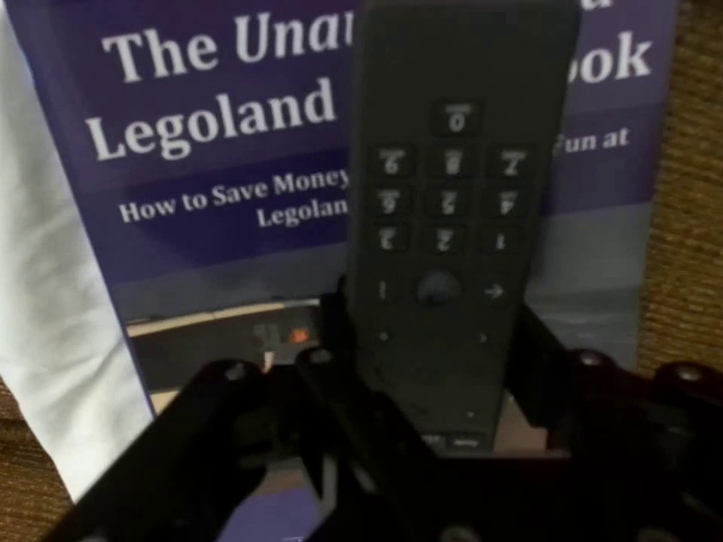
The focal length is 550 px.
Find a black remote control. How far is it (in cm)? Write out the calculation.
Location: (449, 225)
Endpoints: (350, 200), (540, 232)
Apparent span = sqrt((540 - 350)^2 + (232 - 200)^2) = 193 px
True span ≈ 4.6 cm
Depth = focal length * true span / apparent span = 550 * 4.6 / 193 = 13.1 cm
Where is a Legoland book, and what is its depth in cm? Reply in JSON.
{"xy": [207, 150], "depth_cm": 14.3}
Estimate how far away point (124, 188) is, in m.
0.145
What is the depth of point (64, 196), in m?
0.146
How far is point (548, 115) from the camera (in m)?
0.119
